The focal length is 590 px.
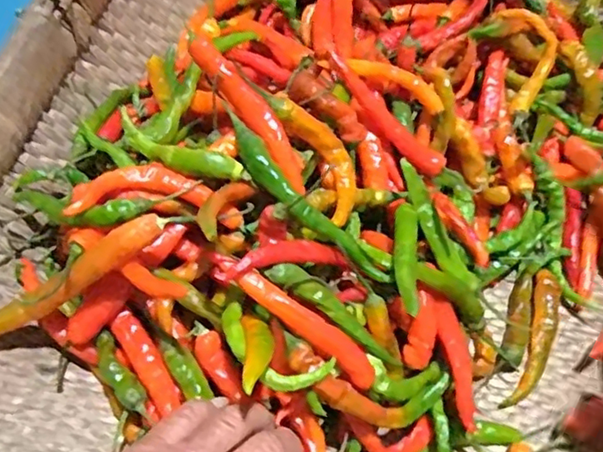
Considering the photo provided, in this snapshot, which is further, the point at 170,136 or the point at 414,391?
the point at 170,136

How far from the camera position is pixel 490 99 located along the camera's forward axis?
1.498 ft

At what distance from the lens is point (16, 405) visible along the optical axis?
0.321 metres

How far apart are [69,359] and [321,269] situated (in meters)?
0.155

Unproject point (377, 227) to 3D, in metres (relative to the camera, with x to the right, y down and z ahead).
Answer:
(0.051, 0.001, 0.394)

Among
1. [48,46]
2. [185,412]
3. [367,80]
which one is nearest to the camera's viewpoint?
[185,412]

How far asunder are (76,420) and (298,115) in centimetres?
21.3

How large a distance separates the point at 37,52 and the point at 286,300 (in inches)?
8.87

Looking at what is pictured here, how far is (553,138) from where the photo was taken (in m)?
0.461

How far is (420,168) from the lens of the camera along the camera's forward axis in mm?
395

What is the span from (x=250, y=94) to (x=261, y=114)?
13 millimetres

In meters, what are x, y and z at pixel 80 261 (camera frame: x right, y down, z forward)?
(-0.113, 0.018, 0.298)

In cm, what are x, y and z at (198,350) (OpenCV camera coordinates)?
(-5.8, 7.0, 32.9)

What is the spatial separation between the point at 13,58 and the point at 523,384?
1.261ft

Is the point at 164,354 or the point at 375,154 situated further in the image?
the point at 375,154

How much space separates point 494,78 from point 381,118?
0.128 meters

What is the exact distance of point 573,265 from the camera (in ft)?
1.433

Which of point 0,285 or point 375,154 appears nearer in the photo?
point 0,285

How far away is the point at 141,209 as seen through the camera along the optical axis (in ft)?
1.007

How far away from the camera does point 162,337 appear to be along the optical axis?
0.331 m

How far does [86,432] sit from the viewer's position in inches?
12.84

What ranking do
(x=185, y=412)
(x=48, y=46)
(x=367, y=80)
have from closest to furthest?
(x=185, y=412) < (x=48, y=46) < (x=367, y=80)

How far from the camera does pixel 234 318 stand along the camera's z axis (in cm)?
31.1
